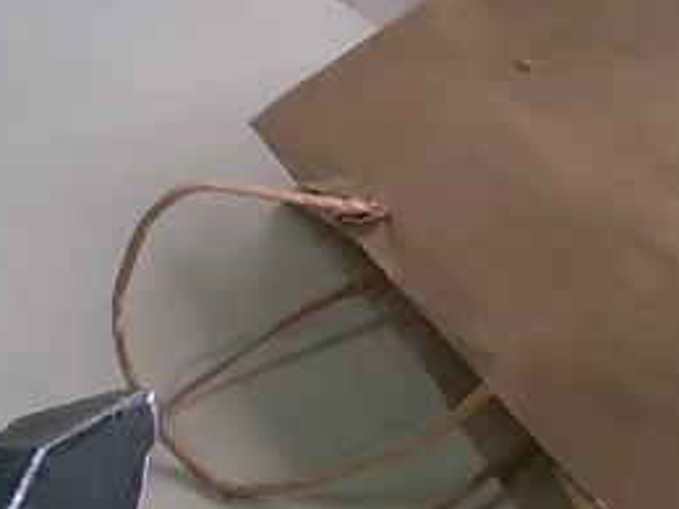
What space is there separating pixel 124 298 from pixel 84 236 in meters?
0.034

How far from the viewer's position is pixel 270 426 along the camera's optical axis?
28.2 cm

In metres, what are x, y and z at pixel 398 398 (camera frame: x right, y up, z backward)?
(0.017, -0.041, -0.287)

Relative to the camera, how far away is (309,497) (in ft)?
0.870

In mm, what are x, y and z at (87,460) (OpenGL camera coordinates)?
(-20, -17, -83)

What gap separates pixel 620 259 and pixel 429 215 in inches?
2.32

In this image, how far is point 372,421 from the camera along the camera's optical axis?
0.281m

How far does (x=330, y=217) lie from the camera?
0.990ft

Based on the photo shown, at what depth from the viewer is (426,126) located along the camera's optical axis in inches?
12.17

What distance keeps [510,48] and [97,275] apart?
0.476ft

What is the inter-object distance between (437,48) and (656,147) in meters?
0.087

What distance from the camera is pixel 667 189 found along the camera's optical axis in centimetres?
25.9

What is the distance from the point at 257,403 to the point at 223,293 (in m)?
0.044

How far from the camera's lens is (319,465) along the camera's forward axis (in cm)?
27.2

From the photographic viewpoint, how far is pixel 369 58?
13.31 inches

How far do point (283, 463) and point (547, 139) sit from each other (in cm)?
11.5

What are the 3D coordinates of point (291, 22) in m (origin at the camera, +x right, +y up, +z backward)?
(-0.019, 0.094, -0.427)

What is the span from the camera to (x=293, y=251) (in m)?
0.330
